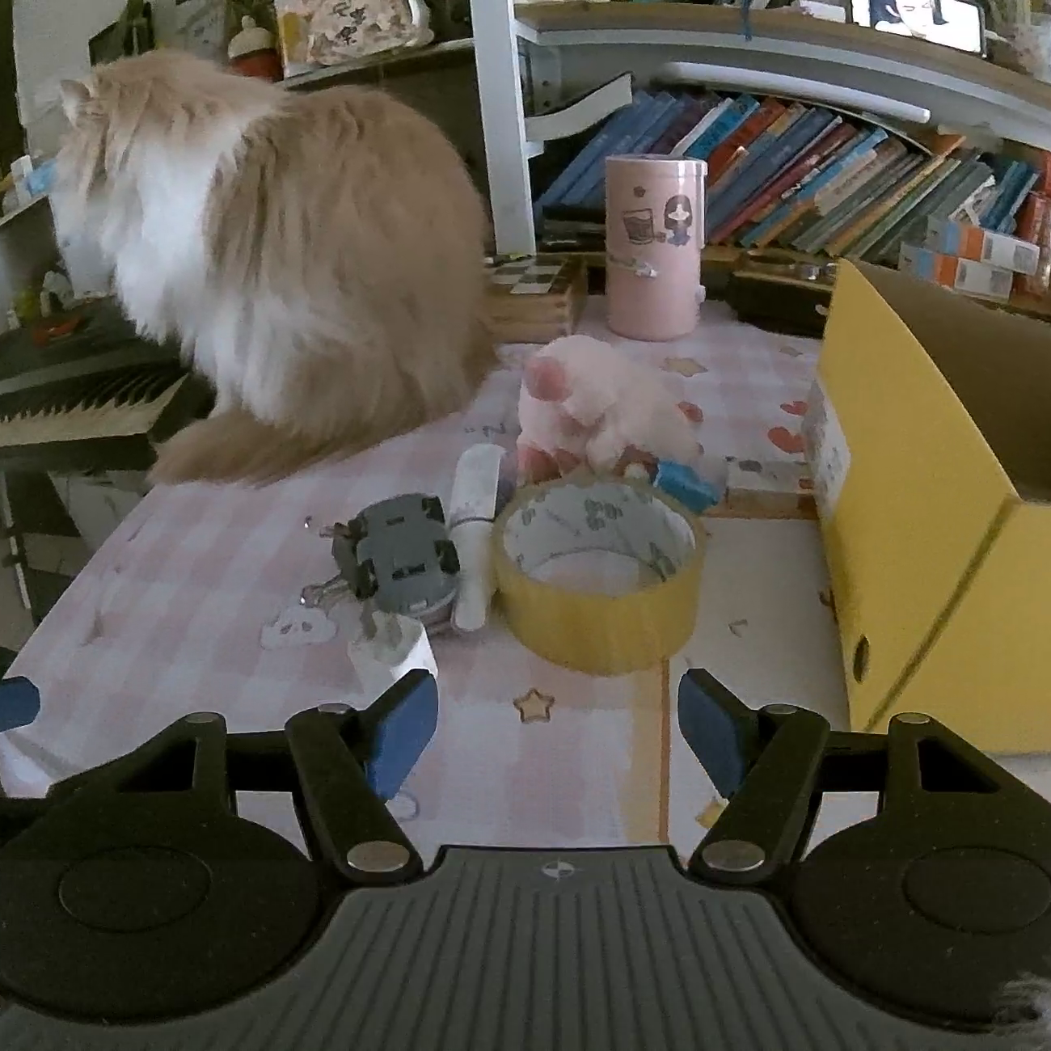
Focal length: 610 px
### If the robot collected items in top-down order as shown in the photo, which of the yellow tape roll or the furry tan animal would be collected earlier?
The furry tan animal

### Tap the furry tan animal on its side farthest from the yellow tape roll. Does it scoot left or right as the camera sees it?
Right

### Wiping the photo from its left edge toward its right edge, which gets reached sooner, the furry tan animal or the yellow tape roll?
The furry tan animal

### Which side of the photo, bottom or top, should a crop start from so that the yellow tape roll disappears before the furry tan animal?
Bottom

### In which direction, left or right, would the cardboard box near (947, 428) travel across the frame if it were brought toward the middle?
Left

